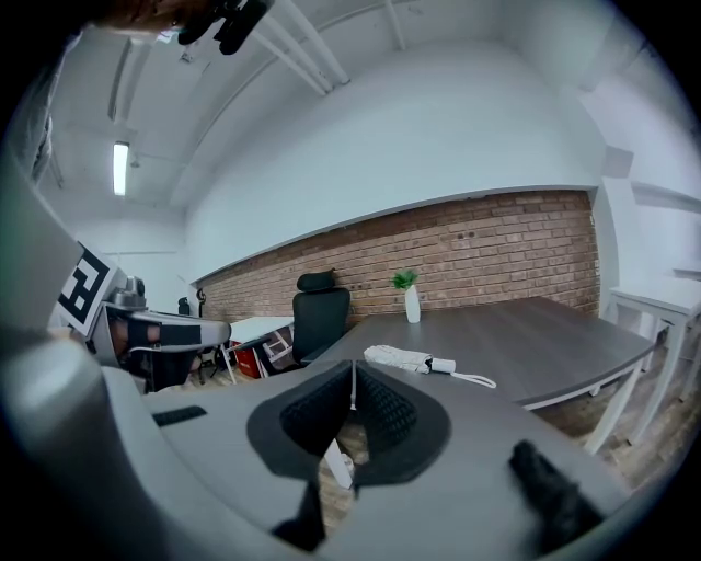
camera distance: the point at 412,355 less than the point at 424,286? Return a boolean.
true
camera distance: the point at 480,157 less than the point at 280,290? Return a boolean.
true
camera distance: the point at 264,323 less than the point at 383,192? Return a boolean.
false
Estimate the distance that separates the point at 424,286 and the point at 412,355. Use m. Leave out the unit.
0.669
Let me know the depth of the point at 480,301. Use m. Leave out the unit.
0.892
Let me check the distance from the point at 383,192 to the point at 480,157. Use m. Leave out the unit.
0.641
